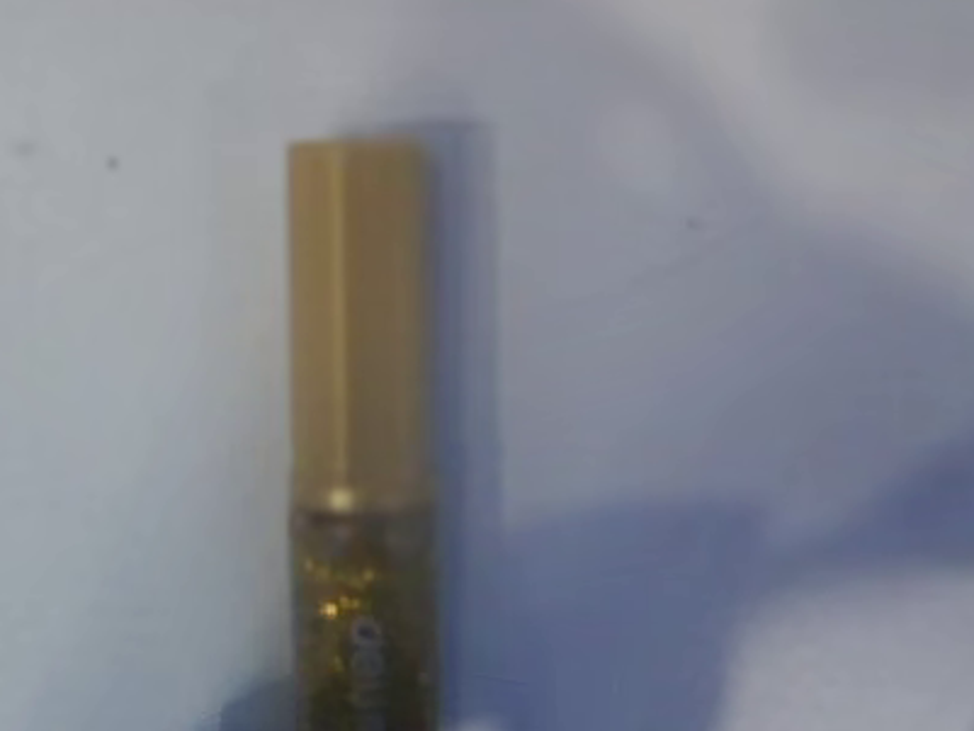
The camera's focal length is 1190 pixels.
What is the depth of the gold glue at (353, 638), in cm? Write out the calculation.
Physical size ~ 1.5 cm
Endpoints: (292, 639), (438, 638)
Size in the image = sqrt((438 - 292)**2 + (639 - 638)**2) = 146 px
Distance = focal length * physical size / size in the image = 1190 * 1.5 / 146 = 12.2 cm
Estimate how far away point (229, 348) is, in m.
0.12
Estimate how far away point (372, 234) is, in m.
0.11
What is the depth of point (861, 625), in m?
0.13
